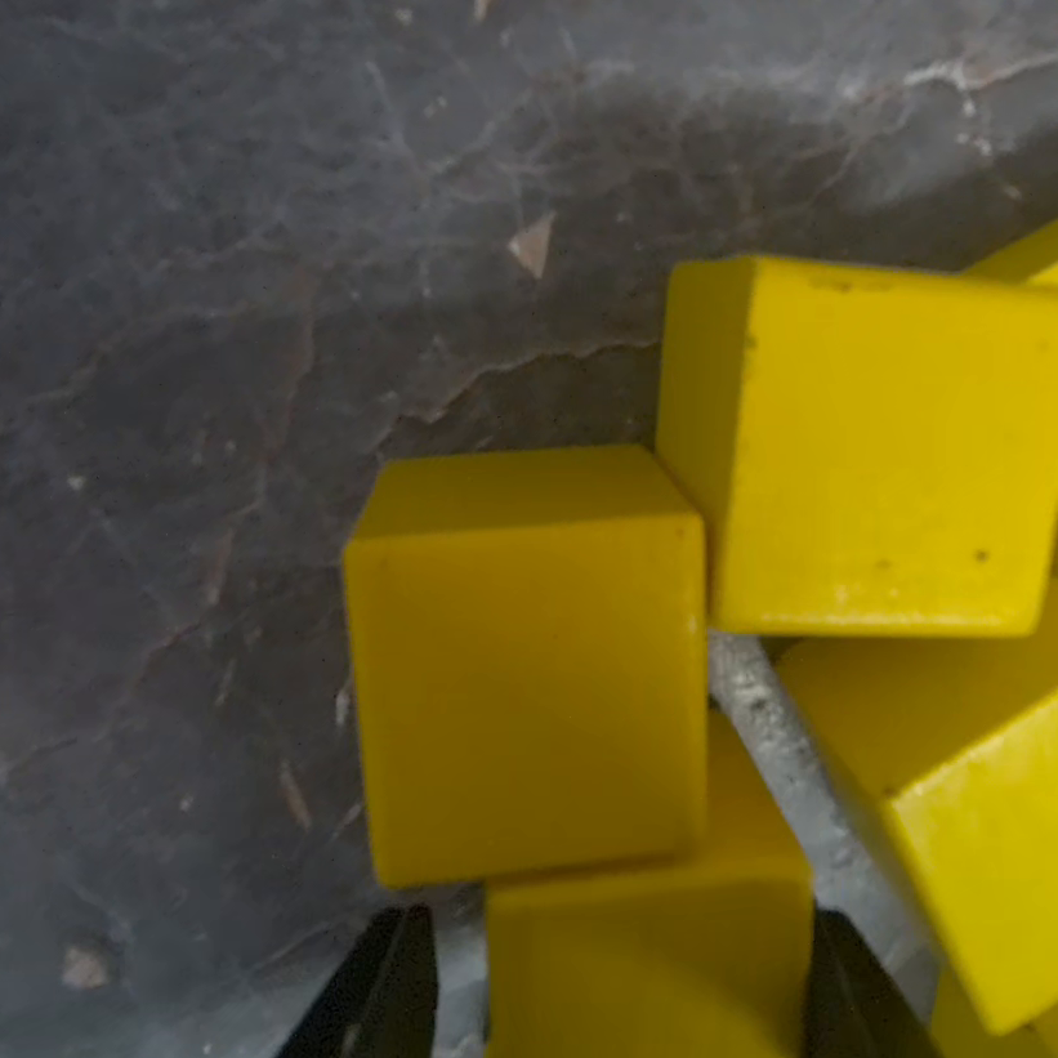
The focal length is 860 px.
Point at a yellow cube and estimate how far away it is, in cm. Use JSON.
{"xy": [870, 403], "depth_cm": 7.3}
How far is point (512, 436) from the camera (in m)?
0.096
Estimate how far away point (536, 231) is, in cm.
9.1
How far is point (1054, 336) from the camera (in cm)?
7.4
